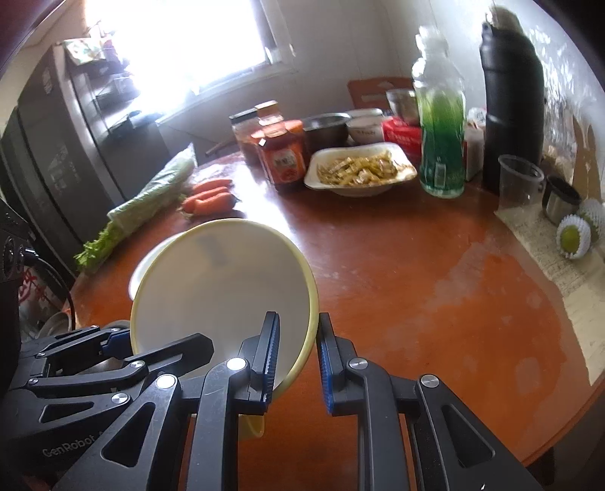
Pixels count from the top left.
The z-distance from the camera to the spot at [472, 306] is 0.160 m.
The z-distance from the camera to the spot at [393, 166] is 0.326 m.
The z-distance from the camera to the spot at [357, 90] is 0.924 m.
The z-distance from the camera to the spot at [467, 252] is 0.201 m.
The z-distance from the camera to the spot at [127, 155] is 0.860 m.
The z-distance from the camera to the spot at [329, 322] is 0.108 m.
